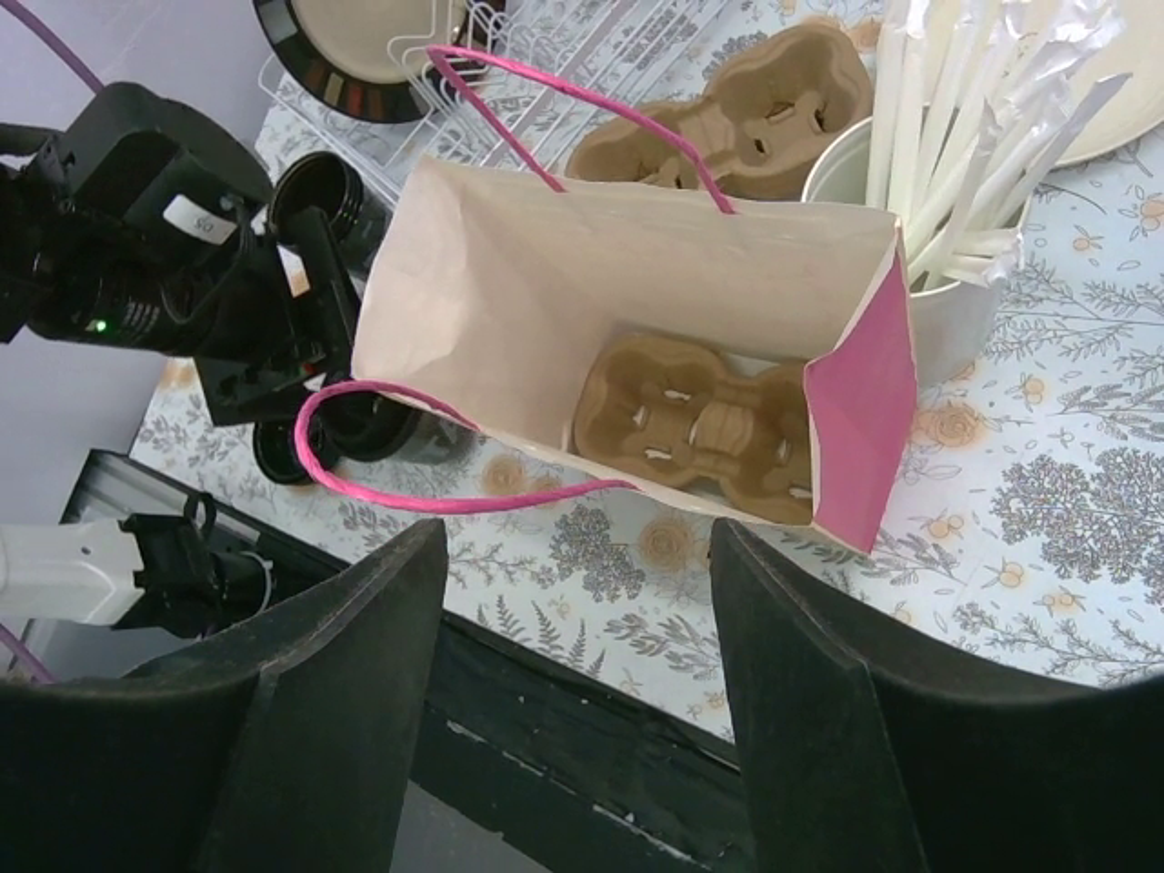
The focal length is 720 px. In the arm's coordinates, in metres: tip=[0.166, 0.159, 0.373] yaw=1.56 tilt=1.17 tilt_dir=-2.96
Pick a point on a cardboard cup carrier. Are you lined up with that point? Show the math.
Cardboard cup carrier: pixel (701, 428)
Where the gripper would land if lowered straight down: (807, 601)
Error right in the picture ≈ -0.056 m
Error up in the picture ≈ 0.113 m
Picture right, in the arm's axes = (cos(yaw), sin(yaw)) = (cos(1.56), sin(1.56)) = (0.011, 1.000)
Picture up, in the arm's axes = (-sin(yaw), cos(yaw)) = (-1.000, 0.011)
Move = error right * picture right + error up * picture up = -0.056 * (0.011, 1.000) + 0.113 * (-1.000, 0.011) = (-0.114, -0.055) m
Target = tip + move = (0.166, 0.159) + (-0.114, -0.055) = (0.052, 0.104) m
Distance to move = sqrt((-0.114)^2 + (-0.055)^2) = 0.127 m
Lined up (within 0.02 m)? 0.127 >= 0.02, so no
